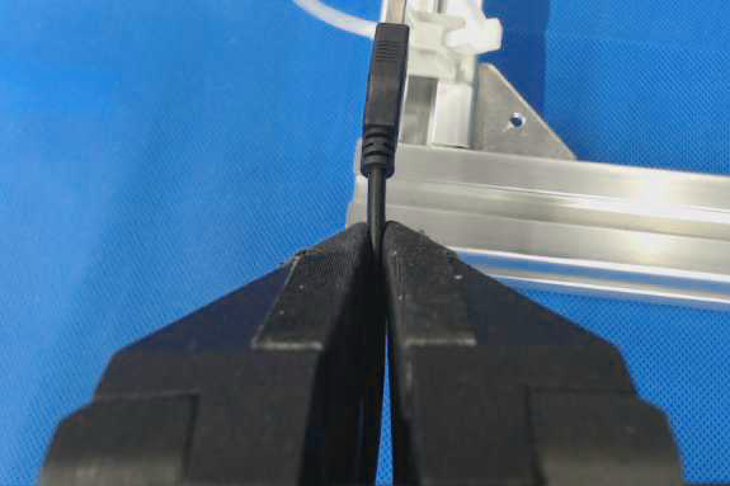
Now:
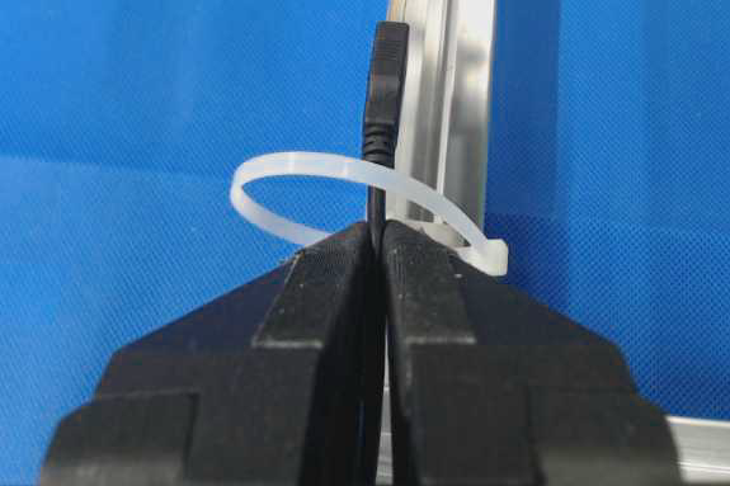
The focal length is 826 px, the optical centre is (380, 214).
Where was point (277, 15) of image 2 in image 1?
out of view
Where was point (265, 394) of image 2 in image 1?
on the gripper
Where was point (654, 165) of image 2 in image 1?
out of view
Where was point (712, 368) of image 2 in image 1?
[683, 158]
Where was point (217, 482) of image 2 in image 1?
on the gripper
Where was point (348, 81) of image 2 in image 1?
out of view
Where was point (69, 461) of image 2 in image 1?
on the gripper
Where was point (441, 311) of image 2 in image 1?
on the gripper
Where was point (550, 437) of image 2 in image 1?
on the gripper
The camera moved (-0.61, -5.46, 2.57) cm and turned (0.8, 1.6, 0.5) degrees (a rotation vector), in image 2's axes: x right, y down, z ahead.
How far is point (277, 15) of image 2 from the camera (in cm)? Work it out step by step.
Same point in image 1: out of view, so can't triangulate
Estimated depth ≈ 26.4 cm
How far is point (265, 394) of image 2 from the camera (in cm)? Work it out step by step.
Same point in image 1: it moves with the camera, so can't triangulate
Estimated depth ≈ 7.5 cm
